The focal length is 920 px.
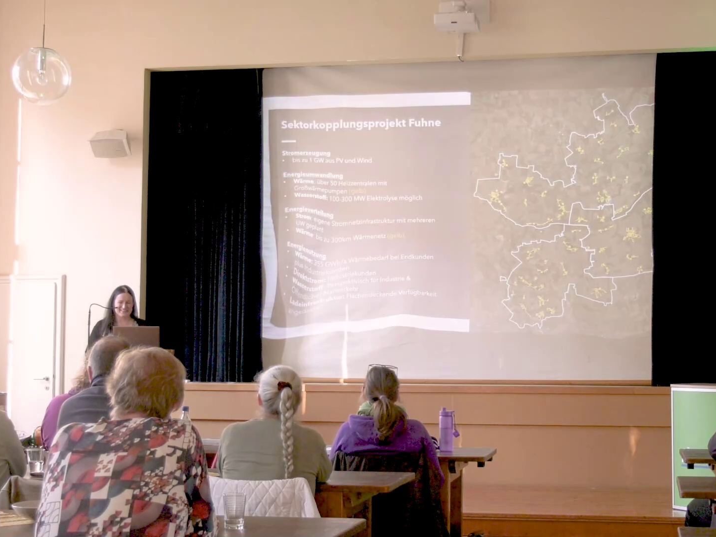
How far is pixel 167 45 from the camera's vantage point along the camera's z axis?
294 inches

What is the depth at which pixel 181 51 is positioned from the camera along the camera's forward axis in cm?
743

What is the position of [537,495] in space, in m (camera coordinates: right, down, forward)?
(1.23, 1.56, 6.24)

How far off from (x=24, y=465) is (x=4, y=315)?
4.49 m

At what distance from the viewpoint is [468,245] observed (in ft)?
23.0

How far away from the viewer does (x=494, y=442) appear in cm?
670

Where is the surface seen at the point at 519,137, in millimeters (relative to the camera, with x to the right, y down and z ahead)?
(1241, -1001, 6975)

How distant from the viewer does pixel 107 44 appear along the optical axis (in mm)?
7561

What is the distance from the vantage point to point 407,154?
7.14 meters

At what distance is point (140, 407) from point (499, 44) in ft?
17.2

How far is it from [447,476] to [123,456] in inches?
96.6

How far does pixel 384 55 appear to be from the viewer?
7.09 metres

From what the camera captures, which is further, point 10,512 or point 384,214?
point 384,214

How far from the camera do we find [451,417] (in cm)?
454

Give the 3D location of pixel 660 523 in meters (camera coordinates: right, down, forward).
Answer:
(1.85, 1.56, 5.53)

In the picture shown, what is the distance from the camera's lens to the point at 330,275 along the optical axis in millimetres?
7225

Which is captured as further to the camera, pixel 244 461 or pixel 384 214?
pixel 384 214

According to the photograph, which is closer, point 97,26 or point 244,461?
point 244,461

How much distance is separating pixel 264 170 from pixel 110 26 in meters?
1.75

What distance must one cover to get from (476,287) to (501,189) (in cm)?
77

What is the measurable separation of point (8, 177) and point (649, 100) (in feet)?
17.0
